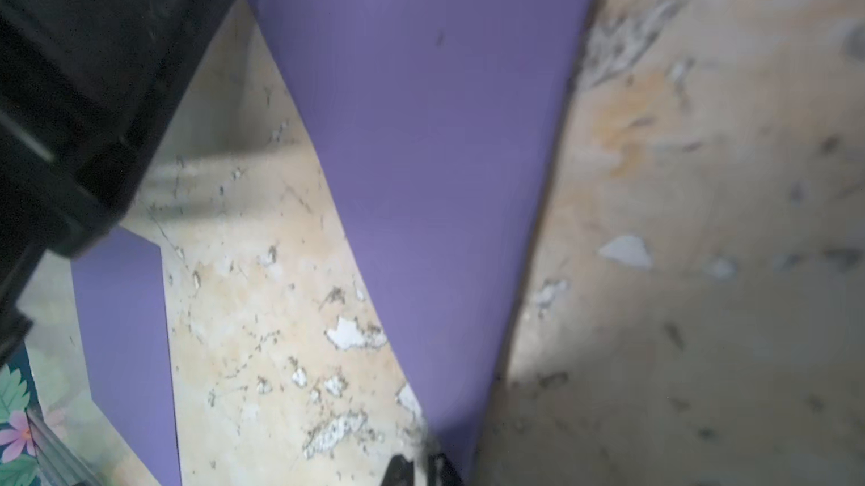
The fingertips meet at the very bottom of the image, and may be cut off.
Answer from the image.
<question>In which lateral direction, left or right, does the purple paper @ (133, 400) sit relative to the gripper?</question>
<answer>left</answer>
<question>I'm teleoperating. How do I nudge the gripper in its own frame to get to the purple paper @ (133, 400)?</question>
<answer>Left by 6.6 in, down by 3.4 in, forward by 4.1 in.</answer>
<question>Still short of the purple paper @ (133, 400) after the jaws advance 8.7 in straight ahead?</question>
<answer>No.</answer>
